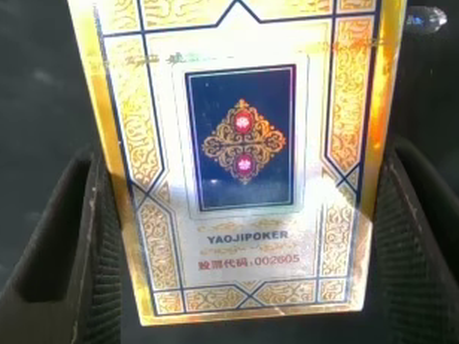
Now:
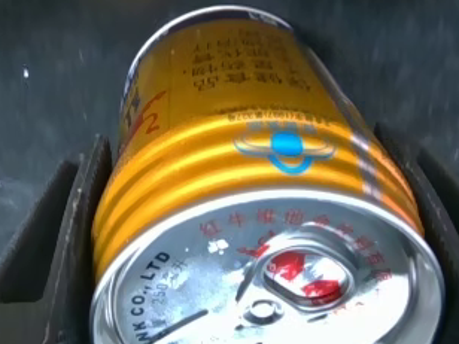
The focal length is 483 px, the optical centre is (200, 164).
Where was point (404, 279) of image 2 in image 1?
moved
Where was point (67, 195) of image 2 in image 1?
on the gripper
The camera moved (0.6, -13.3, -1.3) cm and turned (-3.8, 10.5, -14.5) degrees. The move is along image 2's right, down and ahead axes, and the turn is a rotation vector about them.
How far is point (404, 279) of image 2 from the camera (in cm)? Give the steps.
In image 1: it moved, so can't triangulate
Depth by eye ≈ 8.5 cm
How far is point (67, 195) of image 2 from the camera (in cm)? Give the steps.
In image 1: it moves with the camera, so can't triangulate
Depth by eye ≈ 10.2 cm
